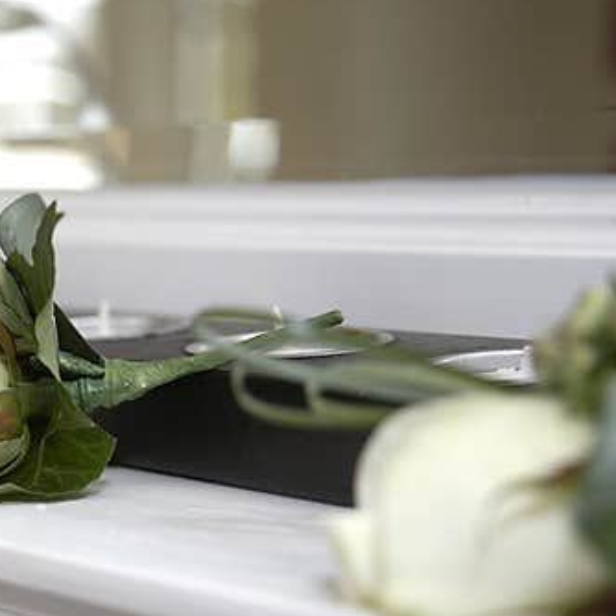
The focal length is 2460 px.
[INFO] which nearer the black tray vs the white rose near (x=467, y=511): white rose
[INFO] the spot at (x=425, y=517) camera distance (centimetres): 48.4
[INFO] depth of the spot at (x=535, y=118) (centimetres): 71.4
[INFO] camera-to-spot at (x=521, y=118) distance (centimetres): 71.9
[INFO] real distance the white rose near (x=467, y=511) to the black tray near (x=187, y=415) (centimetres): 16.8
[INFO] the spot at (x=329, y=85) camera depth (centimetres): 78.0
